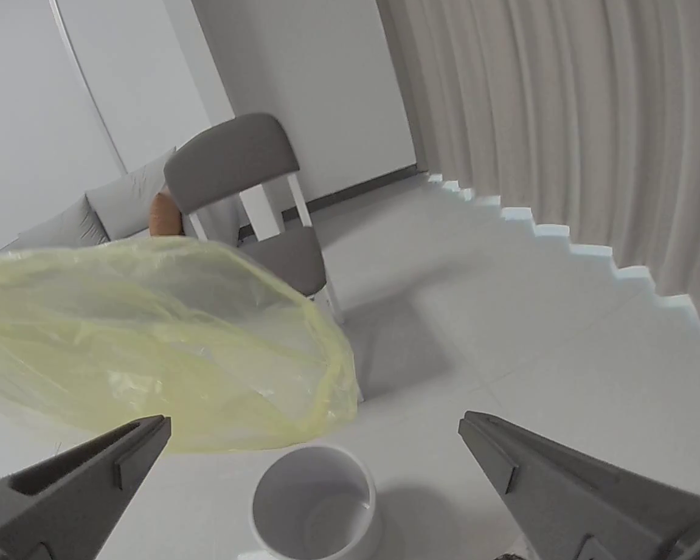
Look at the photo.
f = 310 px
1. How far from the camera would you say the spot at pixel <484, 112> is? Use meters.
1.378
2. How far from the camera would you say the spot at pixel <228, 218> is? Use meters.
1.731
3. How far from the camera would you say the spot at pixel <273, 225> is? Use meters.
1.517
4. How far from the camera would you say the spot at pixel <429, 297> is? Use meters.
1.191
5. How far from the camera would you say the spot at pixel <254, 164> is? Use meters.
0.829
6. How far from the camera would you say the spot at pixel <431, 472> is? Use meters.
0.676
